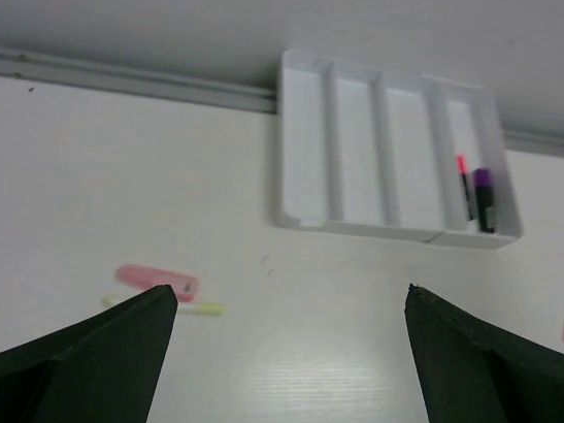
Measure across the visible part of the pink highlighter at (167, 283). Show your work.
Actual size ≈ 8.9 cm
Edges: (116, 271), (196, 291)
Apparent size = √((196 − 116)² + (291 − 271)²) = 82 px
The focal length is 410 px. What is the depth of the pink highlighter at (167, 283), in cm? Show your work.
Distance = focal length × actual size ÷ apparent size = 410 × 8.9 ÷ 82 = 44.5 cm
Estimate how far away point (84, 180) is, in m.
0.466
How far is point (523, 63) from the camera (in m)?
0.611
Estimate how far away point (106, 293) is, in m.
0.431
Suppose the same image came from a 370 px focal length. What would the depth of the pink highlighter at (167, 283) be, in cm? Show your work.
Distance = focal length × actual size ÷ apparent size = 370 × 8.9 ÷ 82 = 40.2 cm
